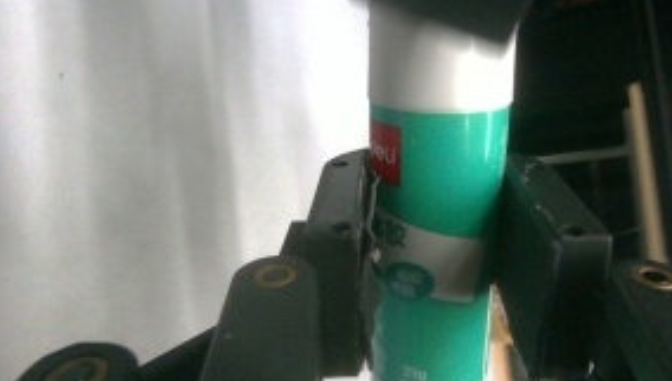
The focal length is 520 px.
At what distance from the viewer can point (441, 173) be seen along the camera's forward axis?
0.276 ft

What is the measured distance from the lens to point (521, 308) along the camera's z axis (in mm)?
80

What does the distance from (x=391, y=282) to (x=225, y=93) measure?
0.452ft

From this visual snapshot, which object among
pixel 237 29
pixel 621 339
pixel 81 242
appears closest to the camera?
pixel 621 339

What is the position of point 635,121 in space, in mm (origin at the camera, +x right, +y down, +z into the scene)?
(688, -157, 1117)

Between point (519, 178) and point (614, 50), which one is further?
point (614, 50)

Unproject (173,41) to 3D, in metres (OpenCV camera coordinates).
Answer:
(-0.058, -0.054, 0.188)

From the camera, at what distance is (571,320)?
7.1 cm

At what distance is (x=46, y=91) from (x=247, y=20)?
0.095m

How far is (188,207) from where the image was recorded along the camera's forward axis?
187 mm

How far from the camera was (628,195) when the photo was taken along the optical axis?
5.048 ft

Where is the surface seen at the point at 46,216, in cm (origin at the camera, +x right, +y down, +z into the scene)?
(-7.8, 0.7, 14.7)

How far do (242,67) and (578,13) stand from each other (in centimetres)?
194.4

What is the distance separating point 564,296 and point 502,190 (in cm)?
2.5

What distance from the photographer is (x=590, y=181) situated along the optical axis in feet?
5.232

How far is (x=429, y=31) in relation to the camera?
0.253 feet

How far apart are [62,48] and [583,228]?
150 mm

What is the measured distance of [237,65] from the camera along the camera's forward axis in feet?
0.703

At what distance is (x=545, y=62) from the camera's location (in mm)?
1762

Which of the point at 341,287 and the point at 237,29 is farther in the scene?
the point at 237,29

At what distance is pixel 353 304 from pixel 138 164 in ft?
0.396

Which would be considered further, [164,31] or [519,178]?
[164,31]

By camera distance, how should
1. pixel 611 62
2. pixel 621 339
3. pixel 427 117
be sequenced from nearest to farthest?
pixel 621 339
pixel 427 117
pixel 611 62
